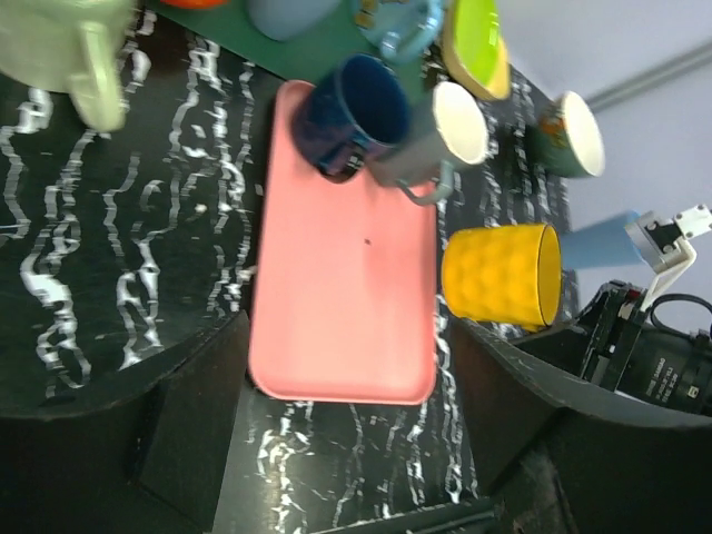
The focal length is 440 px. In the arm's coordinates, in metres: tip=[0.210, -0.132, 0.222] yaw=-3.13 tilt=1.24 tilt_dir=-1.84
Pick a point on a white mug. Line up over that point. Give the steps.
White mug: at (445, 138)
Where the gripper would land: (164, 358)
Gap right in the image ≈ 0.187 m
Gap up in the image ≈ 0.202 m
Image right, in the arm's axes = (cos(yaw), sin(yaw)) = (cos(-3.13), sin(-3.13)) = (-1.000, -0.012)
Image up, in the arm's axes = (-sin(yaw), cos(yaw)) = (0.012, -1.000)
Move = gap right × image right + gap up × image up = 0.187 × (-1.000, -0.012) + 0.202 × (0.012, -1.000) = (-0.185, -0.204) m
New position = tip + move = (0.210, -0.132) + (-0.185, -0.204) = (0.025, -0.336) m
Distance to move = √((-0.185)² + (-0.204)²) = 0.275 m
Lined up to begin with (within 0.02 m)? 0.275 ≥ 0.02, so no
